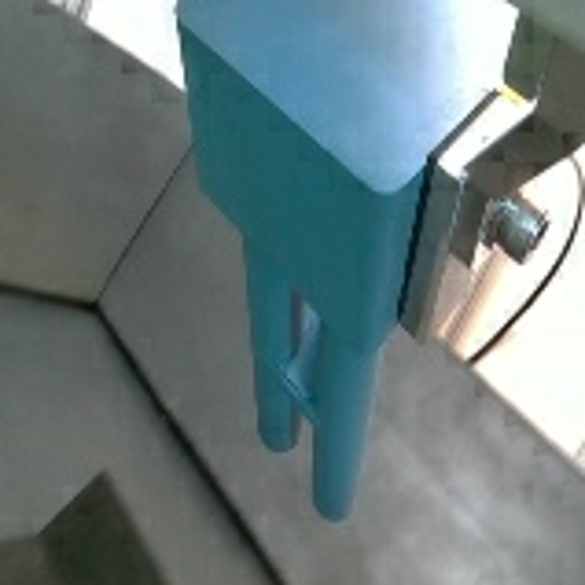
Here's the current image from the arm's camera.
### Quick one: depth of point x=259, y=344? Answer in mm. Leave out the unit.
187

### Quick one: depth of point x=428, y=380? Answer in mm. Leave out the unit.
457

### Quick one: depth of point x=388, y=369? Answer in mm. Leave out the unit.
465

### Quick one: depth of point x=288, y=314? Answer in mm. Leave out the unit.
179

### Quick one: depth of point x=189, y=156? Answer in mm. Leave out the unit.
630

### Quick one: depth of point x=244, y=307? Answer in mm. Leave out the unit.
508

